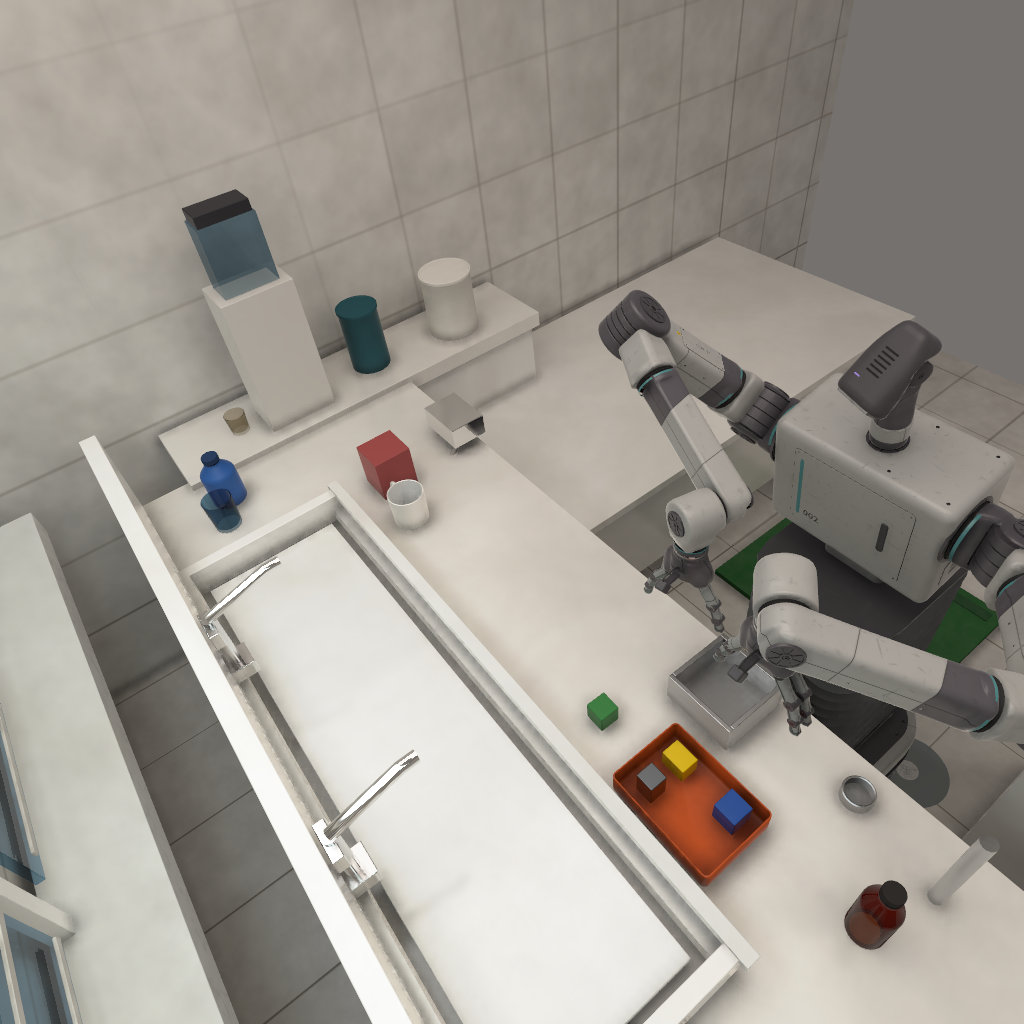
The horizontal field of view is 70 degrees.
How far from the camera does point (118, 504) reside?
1603mm

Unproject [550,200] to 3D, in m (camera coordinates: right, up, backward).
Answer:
(0.135, 1.091, -2.565)

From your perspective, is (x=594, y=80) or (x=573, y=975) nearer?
(x=573, y=975)

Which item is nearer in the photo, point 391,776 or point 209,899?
point 391,776

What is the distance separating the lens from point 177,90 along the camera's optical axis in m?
1.73

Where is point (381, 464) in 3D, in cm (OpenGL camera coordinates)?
(-32.3, 11.7, -181.0)

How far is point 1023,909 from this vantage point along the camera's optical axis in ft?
3.66

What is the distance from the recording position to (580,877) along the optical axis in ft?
3.90

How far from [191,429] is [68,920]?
132.6cm

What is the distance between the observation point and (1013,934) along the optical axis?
3.592 feet

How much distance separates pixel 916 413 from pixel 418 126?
5.277 ft

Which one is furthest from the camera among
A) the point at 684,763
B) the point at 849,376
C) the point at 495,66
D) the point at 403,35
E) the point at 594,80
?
the point at 594,80

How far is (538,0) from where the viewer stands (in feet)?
7.04

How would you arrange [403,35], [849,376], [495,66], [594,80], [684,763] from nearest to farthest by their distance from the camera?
[849,376]
[684,763]
[403,35]
[495,66]
[594,80]

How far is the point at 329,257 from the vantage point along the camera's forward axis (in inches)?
86.01

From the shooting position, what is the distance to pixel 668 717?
4.568 feet

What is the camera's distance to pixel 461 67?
211.5 centimetres

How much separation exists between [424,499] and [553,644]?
49.4 centimetres

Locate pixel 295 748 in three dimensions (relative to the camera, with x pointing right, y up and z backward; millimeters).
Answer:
(-422, -461, -1429)

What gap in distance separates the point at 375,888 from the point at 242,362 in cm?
134.6

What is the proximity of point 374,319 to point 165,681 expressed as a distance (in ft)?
4.91

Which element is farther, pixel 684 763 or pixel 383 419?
pixel 383 419

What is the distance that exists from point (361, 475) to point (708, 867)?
1.25 metres
